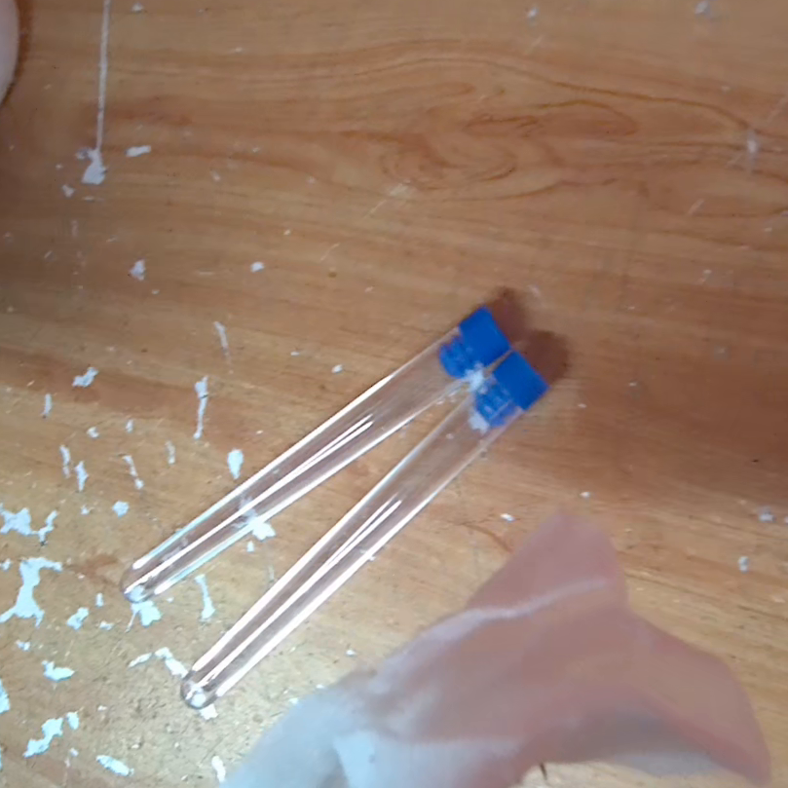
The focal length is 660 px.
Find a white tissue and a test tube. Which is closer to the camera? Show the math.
White tissue: pixel (413, 774), depth ≈ 7.4 cm
Test tube: pixel (510, 394), depth ≈ 19.8 cm
Comparison: 7.4 < 19.8
Answer: white tissue
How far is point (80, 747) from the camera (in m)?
0.25
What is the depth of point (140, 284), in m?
0.25
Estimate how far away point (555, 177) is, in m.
0.21
